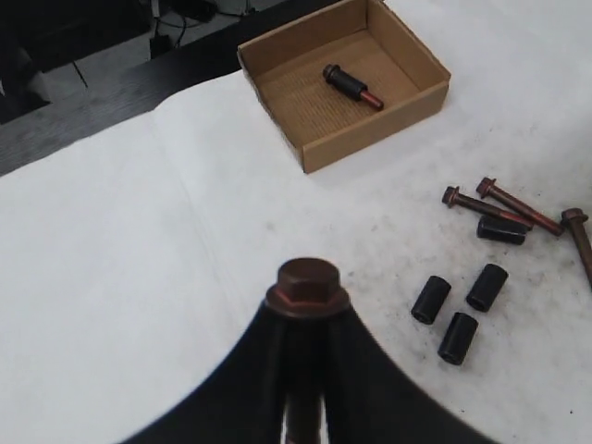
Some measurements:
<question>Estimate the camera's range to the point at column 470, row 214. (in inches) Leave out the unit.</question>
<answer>15.4</answer>
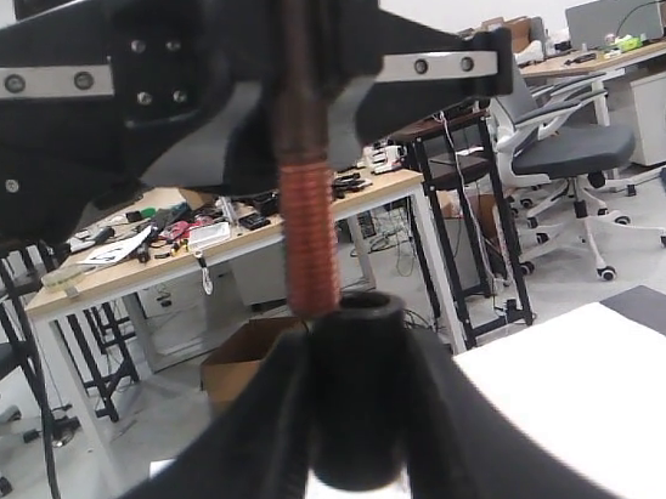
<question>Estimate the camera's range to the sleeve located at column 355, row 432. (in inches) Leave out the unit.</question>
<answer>4.4</answer>
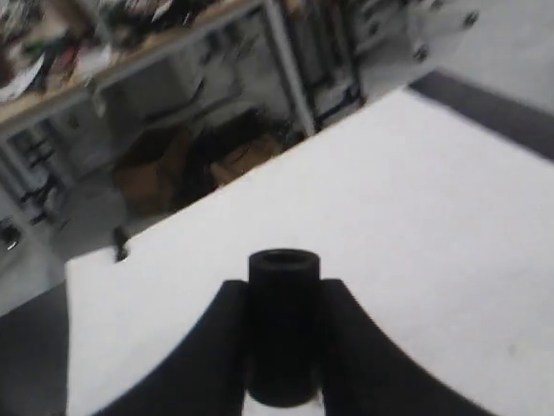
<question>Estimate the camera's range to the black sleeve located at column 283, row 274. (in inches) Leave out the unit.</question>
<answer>4.1</answer>
